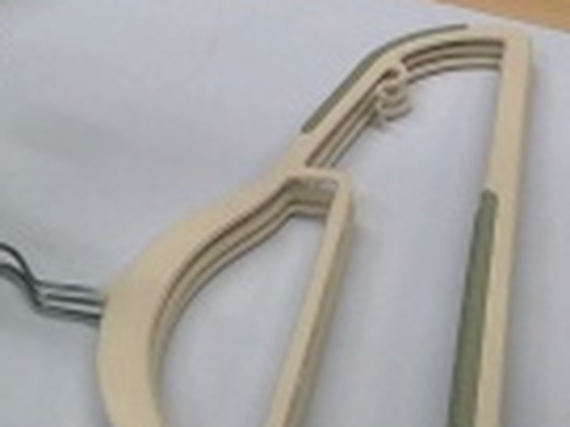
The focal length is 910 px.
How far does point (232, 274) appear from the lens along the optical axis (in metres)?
0.338

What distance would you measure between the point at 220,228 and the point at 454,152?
10.9cm

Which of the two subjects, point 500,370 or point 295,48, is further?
point 295,48

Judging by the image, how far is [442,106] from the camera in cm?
41.9

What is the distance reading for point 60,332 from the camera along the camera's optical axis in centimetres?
31.9

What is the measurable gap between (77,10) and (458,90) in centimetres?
22.3

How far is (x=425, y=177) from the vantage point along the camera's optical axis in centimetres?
38.0

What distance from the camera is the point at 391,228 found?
357 millimetres

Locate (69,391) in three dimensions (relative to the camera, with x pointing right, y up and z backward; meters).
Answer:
(-0.071, -0.058, -0.298)

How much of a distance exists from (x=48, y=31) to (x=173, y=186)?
16.8cm

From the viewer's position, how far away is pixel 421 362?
30.6 centimetres

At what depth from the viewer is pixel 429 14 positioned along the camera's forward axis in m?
0.486

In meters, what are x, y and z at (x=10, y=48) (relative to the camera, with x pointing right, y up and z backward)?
(-0.150, 0.090, -0.478)

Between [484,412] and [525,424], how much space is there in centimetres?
1.4

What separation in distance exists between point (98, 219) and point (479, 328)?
0.151 meters

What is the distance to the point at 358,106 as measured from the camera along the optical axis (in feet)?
1.348

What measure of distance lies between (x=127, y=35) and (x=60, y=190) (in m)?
0.134

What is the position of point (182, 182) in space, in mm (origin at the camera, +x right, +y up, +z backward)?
(-44, 13, -381)

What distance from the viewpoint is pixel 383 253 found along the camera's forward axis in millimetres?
346
